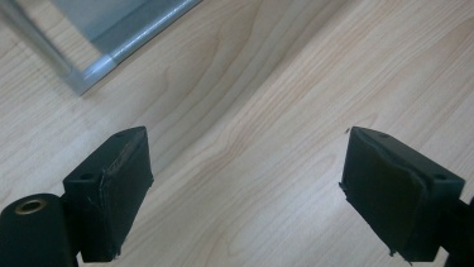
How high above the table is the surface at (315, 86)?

0 millimetres.

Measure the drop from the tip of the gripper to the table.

81 millimetres.

